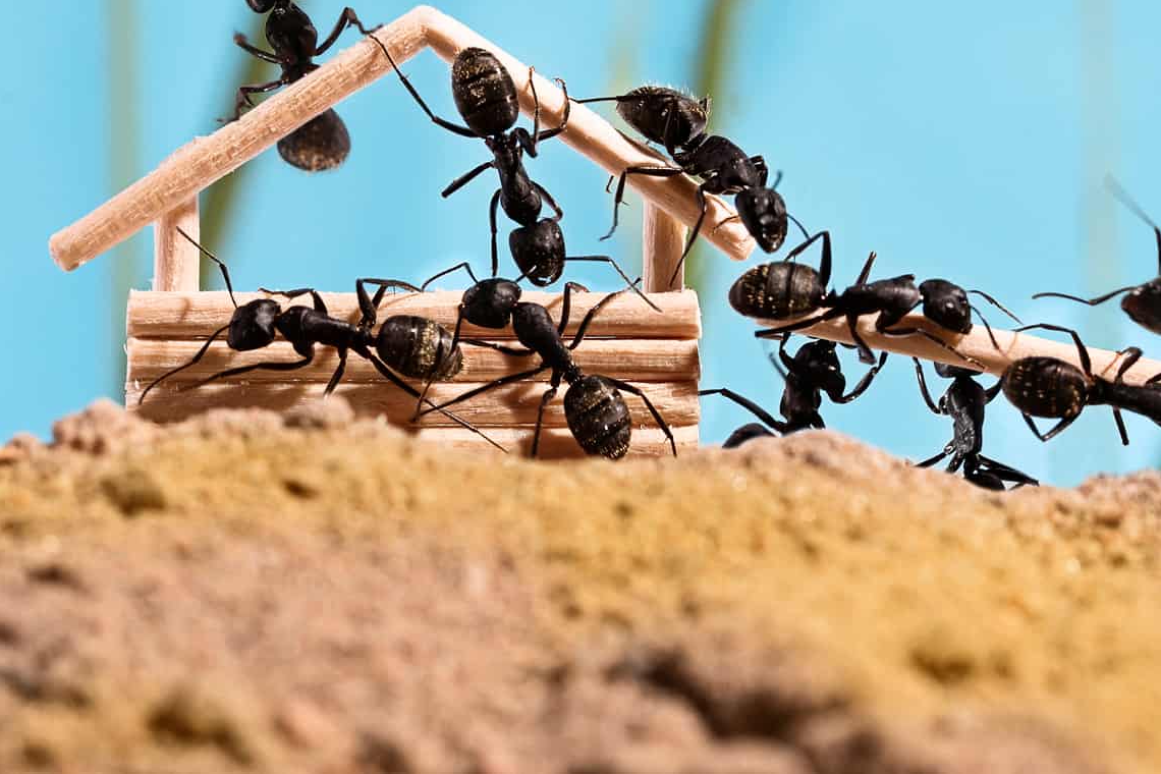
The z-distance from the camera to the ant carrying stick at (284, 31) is 106mm.
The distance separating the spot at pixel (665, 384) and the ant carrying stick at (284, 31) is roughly 27mm.
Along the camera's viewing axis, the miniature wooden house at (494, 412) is 92mm out.
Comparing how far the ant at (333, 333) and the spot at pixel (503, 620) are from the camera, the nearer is the spot at pixel (503, 620).
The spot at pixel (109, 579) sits 61mm from the camera.
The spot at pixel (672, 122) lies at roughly 96mm from the camera.
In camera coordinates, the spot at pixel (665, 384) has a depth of 93mm.
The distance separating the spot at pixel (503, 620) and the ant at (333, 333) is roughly 32mm.
